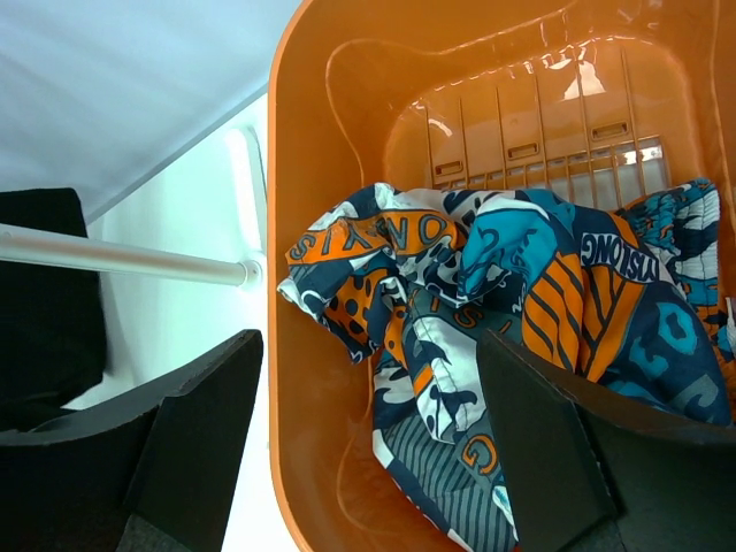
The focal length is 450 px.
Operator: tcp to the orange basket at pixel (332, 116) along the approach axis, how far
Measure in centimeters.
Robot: 24.9cm.
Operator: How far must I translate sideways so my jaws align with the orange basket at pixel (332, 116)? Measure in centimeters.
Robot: 2.9cm left.
